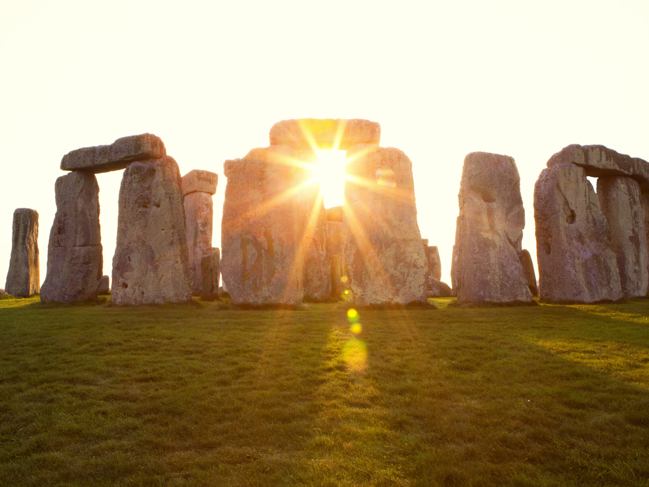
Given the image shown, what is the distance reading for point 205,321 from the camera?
8758 mm

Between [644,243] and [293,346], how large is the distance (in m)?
12.6

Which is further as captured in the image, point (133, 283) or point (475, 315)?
point (133, 283)

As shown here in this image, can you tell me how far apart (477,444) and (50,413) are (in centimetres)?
378

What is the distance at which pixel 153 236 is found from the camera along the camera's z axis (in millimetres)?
11654

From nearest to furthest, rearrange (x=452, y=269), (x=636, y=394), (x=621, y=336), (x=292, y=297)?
(x=636, y=394)
(x=621, y=336)
(x=292, y=297)
(x=452, y=269)

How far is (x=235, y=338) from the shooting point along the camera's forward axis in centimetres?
711

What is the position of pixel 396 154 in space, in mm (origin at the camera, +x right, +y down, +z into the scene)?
(1761, -2172, 11190)

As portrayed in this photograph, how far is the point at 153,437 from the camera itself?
12.4 ft

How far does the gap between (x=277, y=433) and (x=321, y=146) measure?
9.12m

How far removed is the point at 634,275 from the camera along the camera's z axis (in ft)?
43.6

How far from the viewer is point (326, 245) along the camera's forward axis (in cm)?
1442

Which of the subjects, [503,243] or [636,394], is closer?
[636,394]

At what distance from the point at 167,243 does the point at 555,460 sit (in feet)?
33.4

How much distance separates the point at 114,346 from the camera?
6.65 m

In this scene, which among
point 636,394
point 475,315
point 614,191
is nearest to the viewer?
point 636,394

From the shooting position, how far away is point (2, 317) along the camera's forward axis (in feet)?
31.2

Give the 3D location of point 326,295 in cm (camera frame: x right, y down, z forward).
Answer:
(6, 155, 1383)

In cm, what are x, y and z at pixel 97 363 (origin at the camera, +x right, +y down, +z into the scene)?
(-281, 148, 582)

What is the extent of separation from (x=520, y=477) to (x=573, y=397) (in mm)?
1773

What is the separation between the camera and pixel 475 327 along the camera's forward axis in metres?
7.74

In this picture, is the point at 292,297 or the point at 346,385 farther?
the point at 292,297

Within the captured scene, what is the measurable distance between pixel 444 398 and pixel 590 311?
7064 millimetres
